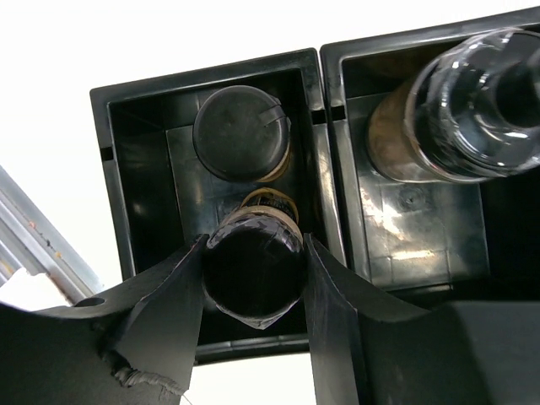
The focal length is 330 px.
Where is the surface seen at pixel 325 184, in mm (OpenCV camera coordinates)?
(27, -12, 166)

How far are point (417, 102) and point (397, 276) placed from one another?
0.141 meters

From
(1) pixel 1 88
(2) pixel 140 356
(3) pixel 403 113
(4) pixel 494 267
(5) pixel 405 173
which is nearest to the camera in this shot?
(2) pixel 140 356

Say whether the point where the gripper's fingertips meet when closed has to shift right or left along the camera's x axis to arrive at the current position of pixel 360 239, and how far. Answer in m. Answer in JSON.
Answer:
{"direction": "right", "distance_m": 0.051}

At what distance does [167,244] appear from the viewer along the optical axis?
21.8 cm

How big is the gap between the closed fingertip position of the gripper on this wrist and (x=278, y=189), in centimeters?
9.8

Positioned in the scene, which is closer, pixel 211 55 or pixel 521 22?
pixel 521 22

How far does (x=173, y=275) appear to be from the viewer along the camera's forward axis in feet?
0.317

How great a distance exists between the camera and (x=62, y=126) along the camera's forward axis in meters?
0.253

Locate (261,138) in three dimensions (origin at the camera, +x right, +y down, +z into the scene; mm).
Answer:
(-3, -28, 137)

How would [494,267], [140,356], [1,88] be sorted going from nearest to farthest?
[140,356], [494,267], [1,88]

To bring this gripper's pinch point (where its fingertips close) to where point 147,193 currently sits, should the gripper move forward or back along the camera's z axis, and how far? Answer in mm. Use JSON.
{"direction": "forward", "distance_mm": 51}

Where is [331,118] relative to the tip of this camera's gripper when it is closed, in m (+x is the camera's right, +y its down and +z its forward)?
(0.036, -0.061, 0.014)

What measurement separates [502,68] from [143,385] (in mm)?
151

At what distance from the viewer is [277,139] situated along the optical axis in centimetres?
13.7

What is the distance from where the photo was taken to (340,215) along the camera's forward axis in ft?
0.551

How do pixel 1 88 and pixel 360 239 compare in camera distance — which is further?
pixel 1 88

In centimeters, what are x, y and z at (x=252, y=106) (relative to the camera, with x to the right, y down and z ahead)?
(-0.7, -4.2, 13.7)

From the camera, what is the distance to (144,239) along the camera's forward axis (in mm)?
187

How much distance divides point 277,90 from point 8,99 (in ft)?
0.735

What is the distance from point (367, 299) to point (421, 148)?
0.097 metres

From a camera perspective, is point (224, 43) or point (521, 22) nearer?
point (521, 22)

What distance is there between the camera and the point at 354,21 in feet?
0.767

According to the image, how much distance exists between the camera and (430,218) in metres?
0.238

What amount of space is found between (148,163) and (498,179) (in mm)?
227

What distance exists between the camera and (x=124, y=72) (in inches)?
9.72

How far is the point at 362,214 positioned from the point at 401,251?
0.094m
